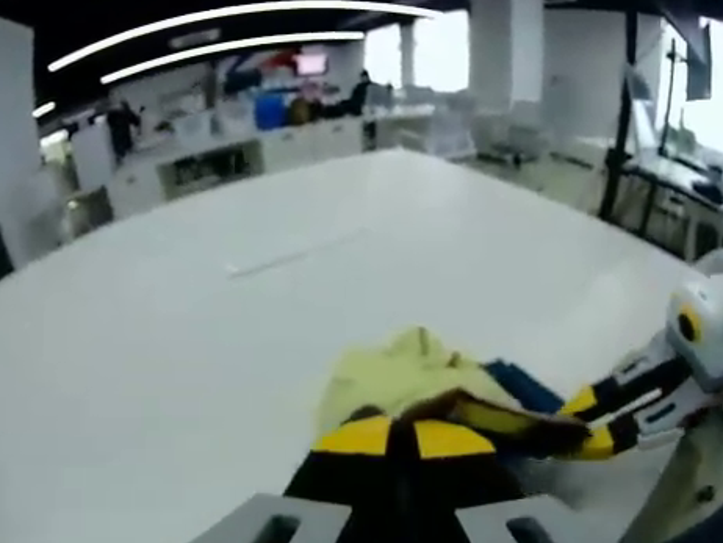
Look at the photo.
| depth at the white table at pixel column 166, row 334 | 40.5 centimetres |
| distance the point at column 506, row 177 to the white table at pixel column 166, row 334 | 366.4 centimetres |
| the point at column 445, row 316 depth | 40.2 centimetres |
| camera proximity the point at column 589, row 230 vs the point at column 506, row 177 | The point at column 589, row 230 |
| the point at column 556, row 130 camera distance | 411.1 centimetres |
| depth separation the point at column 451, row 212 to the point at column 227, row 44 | 451.9 centimetres |
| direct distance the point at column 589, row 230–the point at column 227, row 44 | 724.6 centimetres |
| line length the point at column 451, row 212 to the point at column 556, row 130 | 484.6 centimetres |
